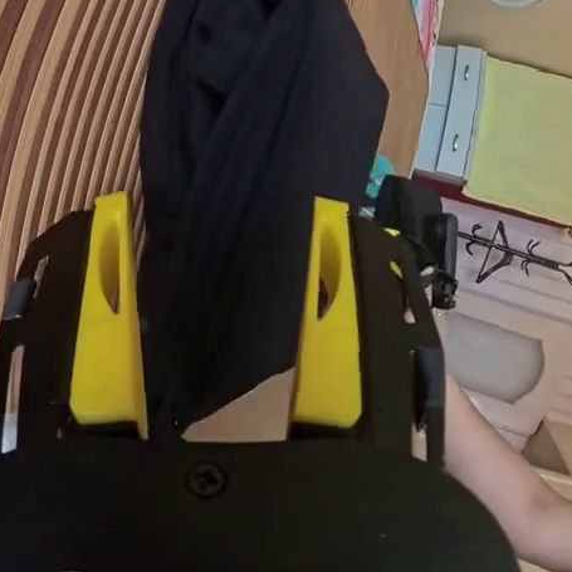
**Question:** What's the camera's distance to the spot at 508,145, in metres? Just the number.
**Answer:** 1.98

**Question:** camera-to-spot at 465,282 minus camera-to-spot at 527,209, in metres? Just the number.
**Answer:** 0.37

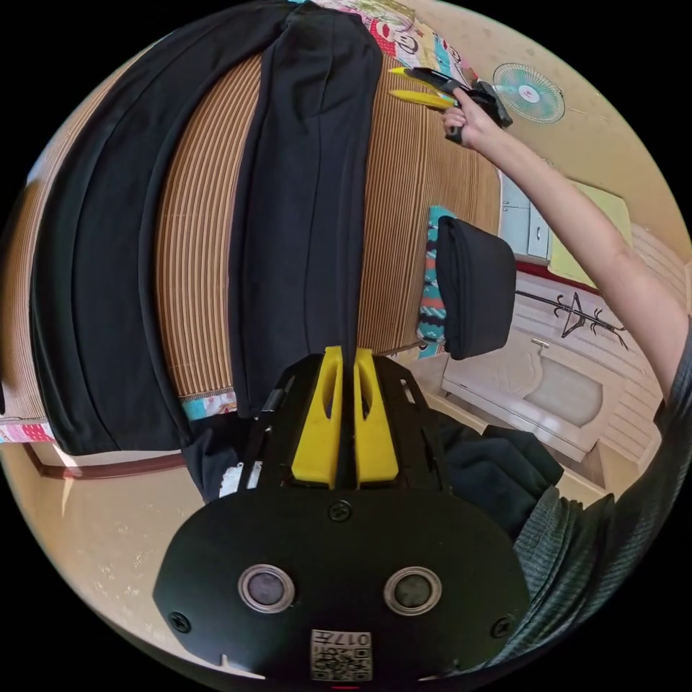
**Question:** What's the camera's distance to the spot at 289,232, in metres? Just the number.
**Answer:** 0.23

